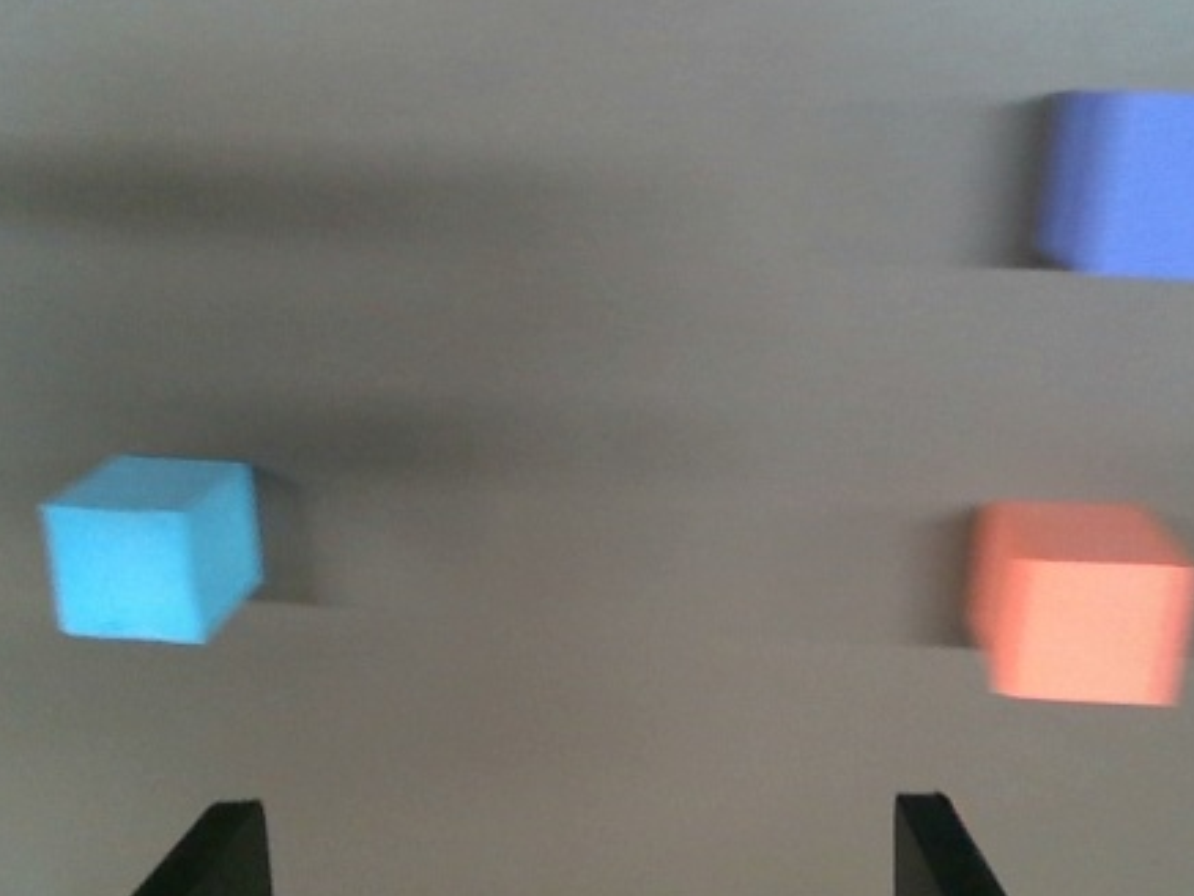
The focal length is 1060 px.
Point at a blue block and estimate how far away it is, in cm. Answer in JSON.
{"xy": [157, 546], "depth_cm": 42.7}
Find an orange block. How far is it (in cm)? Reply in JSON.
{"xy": [1080, 587], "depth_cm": 39.6}
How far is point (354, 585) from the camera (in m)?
0.493
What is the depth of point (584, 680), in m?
0.498
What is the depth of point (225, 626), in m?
0.506
